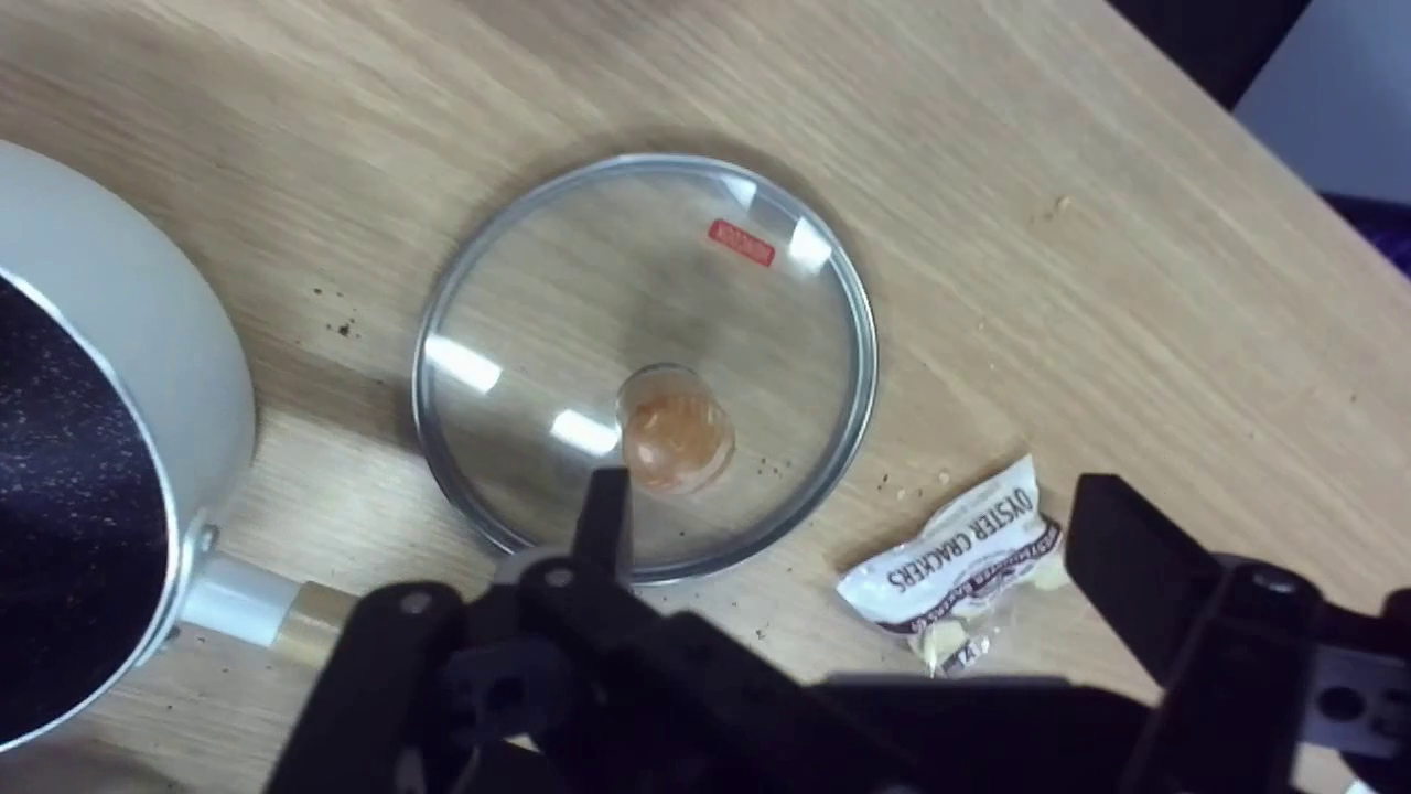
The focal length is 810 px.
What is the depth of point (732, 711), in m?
0.082
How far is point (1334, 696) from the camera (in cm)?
11.4
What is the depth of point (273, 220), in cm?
25.7
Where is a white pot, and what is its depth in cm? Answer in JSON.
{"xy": [143, 315], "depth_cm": 20.9}
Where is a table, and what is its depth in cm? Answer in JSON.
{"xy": [1137, 374], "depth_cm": 35.3}
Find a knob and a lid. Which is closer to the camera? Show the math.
Knob: at (677, 438), depth: about 25.0 cm
Lid: at (646, 341), depth: about 29.9 cm
Depths: 25.0 < 29.9
Closer to the camera: knob
